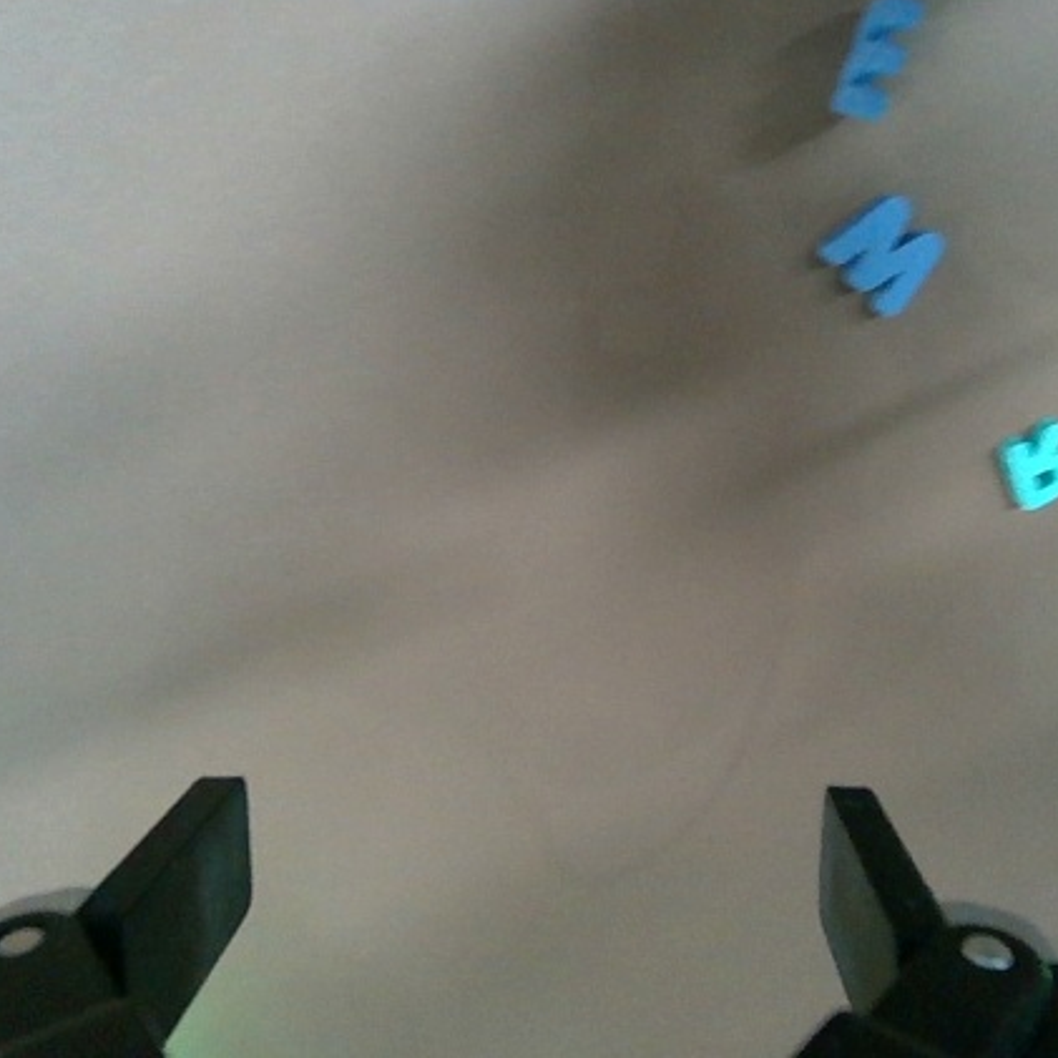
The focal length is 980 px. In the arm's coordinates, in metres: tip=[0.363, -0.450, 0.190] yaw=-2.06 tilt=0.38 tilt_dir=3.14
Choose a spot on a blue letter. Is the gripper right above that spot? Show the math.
Blue letter: pixel (888, 260)
Where the gripper would land: (463, 417)
Gap right in the image: about 0.151 m
Gap up in the image: about 0.049 m
Image right, in the arm's axes = (cos(yaw), sin(yaw)) = (cos(-2.06), sin(-2.06)) = (-0.470, -0.883)
Image up, in the arm's axes = (-sin(yaw), cos(yaw)) = (0.883, -0.470)
Move = gap right * image right + gap up * image up = 0.151 * (-0.470, -0.883) + 0.049 * (0.883, -0.470) = (-0.028, -0.156) m
New position = tip + move = (0.363, -0.450) + (-0.028, -0.156) = (0.335, -0.606) m
Length of the move = sqrt((-0.028)^2 + (-0.156)^2) = 0.158 m
Lined up (within 0.02 m)? 0.158 >= 0.02, so no
